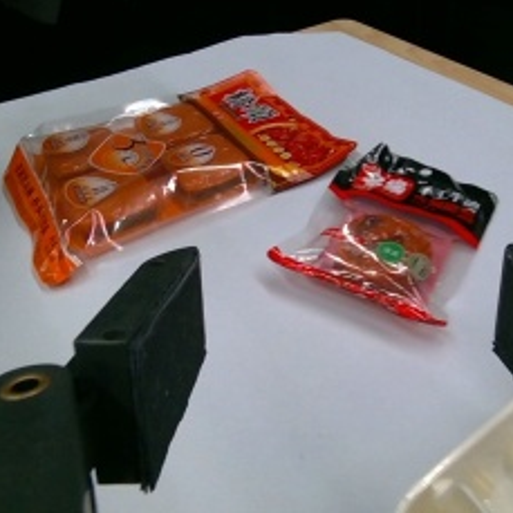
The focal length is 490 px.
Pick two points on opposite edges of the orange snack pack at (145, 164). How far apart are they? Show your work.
Real size: about 25.4 cm
Edges: (20, 218), (288, 105)
Size in pixels = sqrt((288 - 20)^2 + (218 - 105)^2) = 291 px
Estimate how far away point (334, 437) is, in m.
0.24
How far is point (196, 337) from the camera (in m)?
0.09
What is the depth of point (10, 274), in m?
0.33
